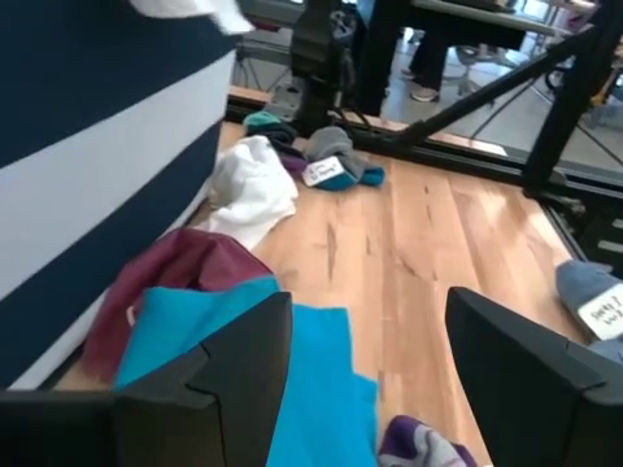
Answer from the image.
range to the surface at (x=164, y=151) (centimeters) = 30.5
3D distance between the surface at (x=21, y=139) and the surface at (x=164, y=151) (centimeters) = 13.3
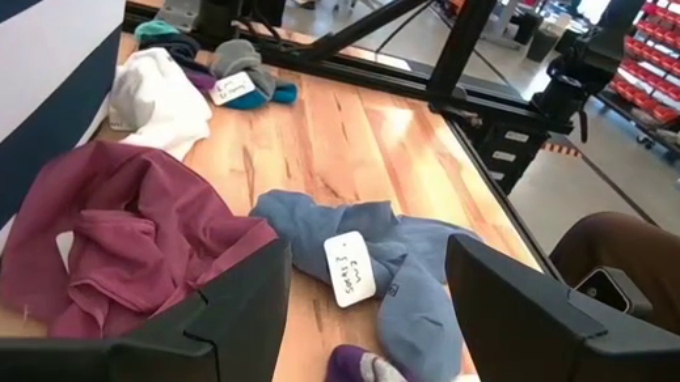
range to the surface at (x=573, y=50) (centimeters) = 71.5
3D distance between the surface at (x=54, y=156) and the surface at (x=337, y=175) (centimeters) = 25.6
